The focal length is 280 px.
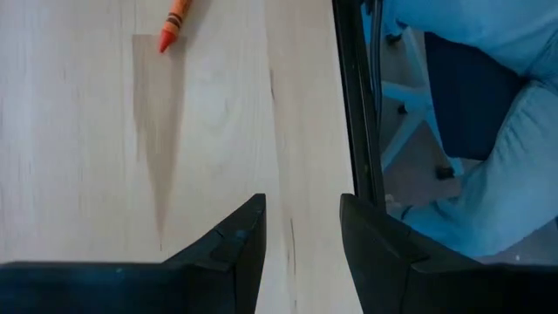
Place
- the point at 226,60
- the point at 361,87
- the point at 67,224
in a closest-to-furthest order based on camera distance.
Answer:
the point at 67,224
the point at 226,60
the point at 361,87

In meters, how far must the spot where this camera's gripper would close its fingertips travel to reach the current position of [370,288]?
0.038

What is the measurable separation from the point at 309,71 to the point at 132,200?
13.6 centimetres

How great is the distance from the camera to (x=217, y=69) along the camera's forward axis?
17.7 cm

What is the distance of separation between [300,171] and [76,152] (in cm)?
12.9

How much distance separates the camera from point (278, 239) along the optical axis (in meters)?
0.175

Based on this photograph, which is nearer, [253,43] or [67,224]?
[67,224]

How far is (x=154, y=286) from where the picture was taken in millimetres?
34

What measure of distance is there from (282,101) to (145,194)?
10.1 centimetres

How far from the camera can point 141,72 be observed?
166 mm

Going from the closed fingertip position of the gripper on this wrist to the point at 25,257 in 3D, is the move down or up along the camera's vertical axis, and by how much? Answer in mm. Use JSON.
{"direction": "down", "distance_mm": 31}

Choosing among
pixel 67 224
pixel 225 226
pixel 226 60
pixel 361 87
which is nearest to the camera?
pixel 225 226

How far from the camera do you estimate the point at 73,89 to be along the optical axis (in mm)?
156

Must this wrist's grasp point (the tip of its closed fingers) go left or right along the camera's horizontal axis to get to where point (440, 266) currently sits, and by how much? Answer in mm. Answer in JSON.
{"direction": "right", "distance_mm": 22}

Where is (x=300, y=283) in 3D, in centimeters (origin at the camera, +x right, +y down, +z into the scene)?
(1.2, 7.7, 17.6)

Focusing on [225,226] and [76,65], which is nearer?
[225,226]

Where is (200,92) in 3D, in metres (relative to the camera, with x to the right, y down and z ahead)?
(-0.049, -0.041, 0.173)

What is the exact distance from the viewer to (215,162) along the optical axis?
0.171 m

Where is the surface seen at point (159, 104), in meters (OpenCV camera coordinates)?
(-0.072, -0.033, 0.167)

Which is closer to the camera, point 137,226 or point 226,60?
point 137,226

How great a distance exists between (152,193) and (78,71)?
0.080 meters

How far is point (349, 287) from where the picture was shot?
0.601 ft

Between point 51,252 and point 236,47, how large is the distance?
0.156 m

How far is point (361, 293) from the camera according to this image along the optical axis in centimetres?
8.5

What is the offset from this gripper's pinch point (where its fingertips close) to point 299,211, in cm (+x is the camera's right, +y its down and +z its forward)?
(0.2, 1.4, 7.1)

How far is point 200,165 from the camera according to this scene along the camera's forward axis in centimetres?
16.9
